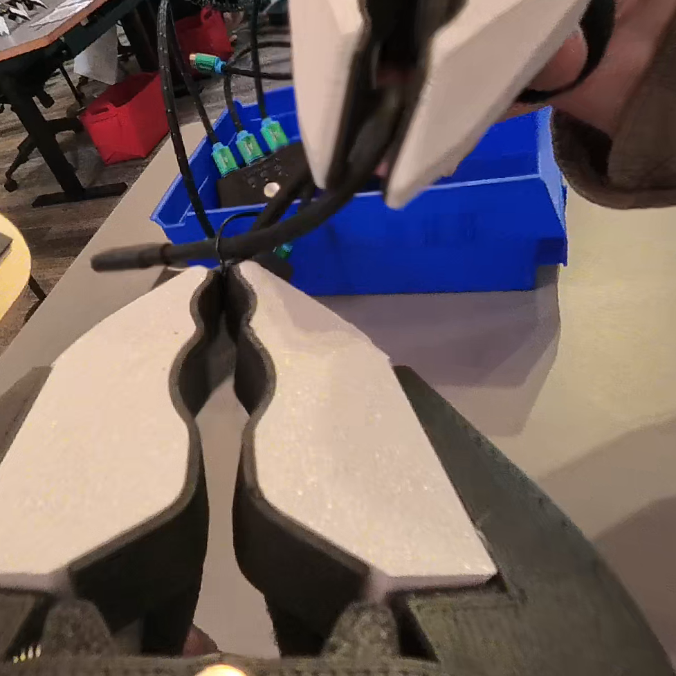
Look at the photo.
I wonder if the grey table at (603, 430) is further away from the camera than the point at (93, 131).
no
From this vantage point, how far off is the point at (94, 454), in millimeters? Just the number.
73
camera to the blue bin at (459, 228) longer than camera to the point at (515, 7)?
yes
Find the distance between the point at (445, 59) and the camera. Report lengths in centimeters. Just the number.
9.9
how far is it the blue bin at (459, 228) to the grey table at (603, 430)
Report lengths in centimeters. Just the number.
14.6
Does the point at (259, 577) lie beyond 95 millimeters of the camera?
no
